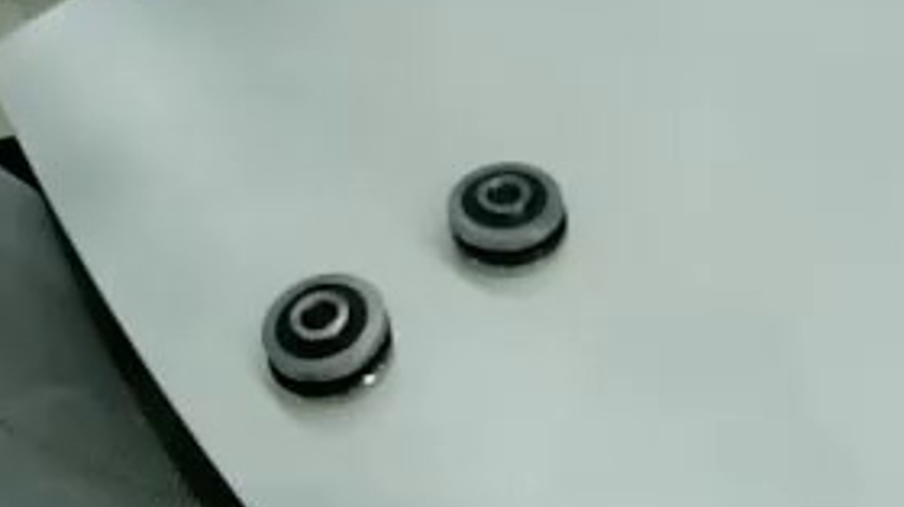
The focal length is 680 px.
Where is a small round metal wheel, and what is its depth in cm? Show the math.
Position in the image: (324, 331)
Edges: (270, 354), (386, 315)
Apparent size = √((386 − 270)² + (354 − 315)²) = 122 px
Physical size ≈ 3.9 cm
Depth = focal length × physical size ÷ apparent size = 680 × 3.9 ÷ 122 = 21.7 cm
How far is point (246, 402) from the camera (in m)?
0.220
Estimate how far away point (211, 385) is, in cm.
22.7
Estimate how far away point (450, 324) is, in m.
0.230
